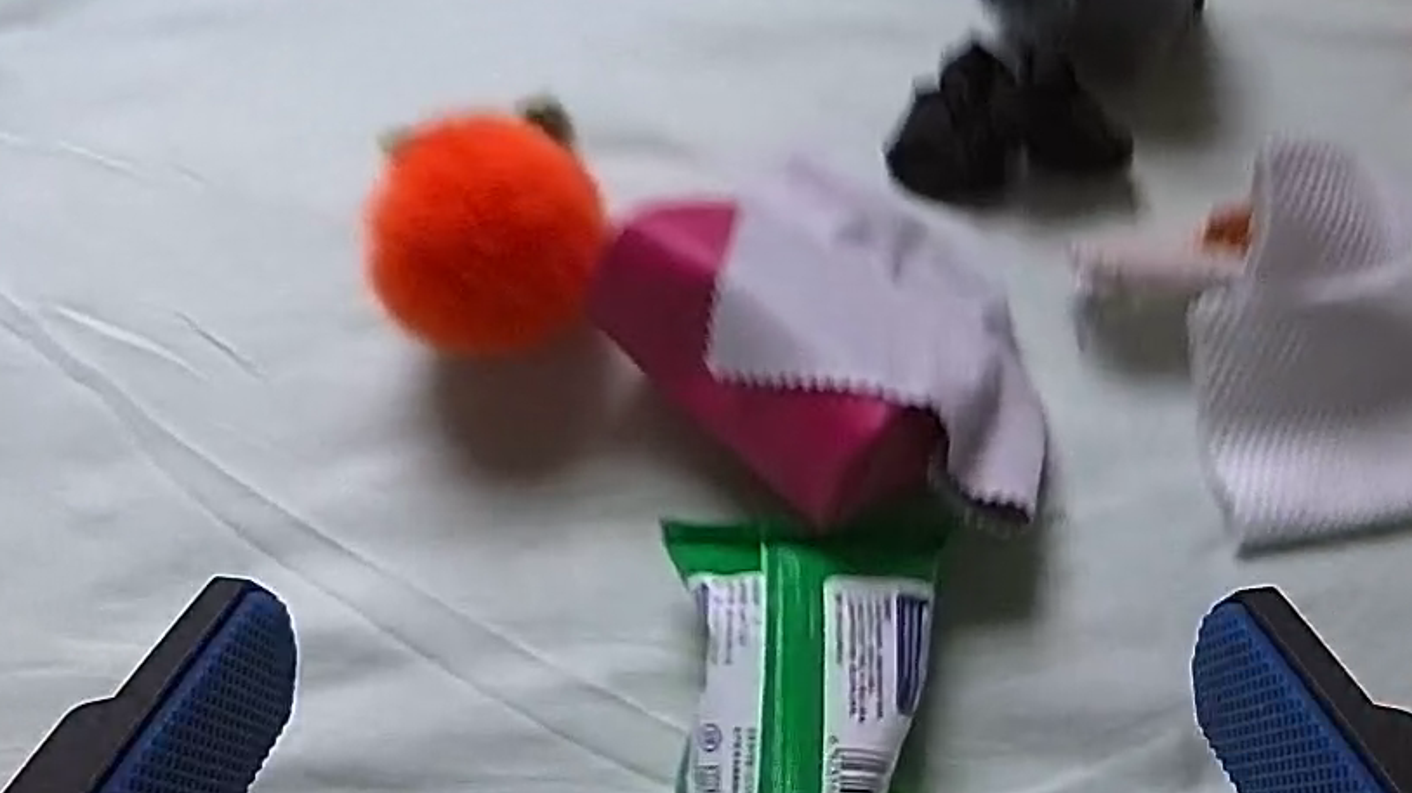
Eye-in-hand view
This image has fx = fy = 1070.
Q: Compute the position of the orange pompom toy relative to the camera in centimetres. Axis convention: x right, y down, z forward.
A: (-7.3, -1.6, 28.7)
